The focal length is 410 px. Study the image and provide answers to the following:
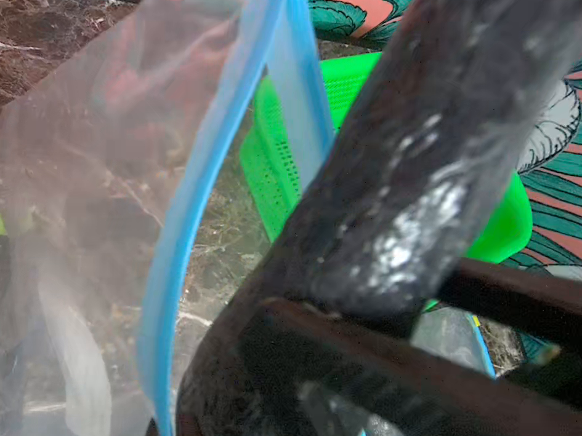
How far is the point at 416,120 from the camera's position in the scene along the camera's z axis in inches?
2.95

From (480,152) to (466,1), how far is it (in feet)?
0.07

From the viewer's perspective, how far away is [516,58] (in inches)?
2.82

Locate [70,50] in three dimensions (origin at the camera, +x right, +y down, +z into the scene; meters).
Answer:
(-0.236, -0.172, 0.398)

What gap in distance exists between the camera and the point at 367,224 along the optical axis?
7.8 cm

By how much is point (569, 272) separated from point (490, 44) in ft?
2.57

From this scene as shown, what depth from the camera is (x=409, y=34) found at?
2.95 inches

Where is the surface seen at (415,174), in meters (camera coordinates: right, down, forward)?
(0.019, -0.007, 0.077)

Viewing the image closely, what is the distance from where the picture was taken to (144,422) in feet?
1.04

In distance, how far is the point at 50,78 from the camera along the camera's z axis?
14.67 inches

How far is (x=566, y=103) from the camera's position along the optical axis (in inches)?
29.91

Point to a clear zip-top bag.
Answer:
(92, 203)

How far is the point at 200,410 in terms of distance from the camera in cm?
9.3
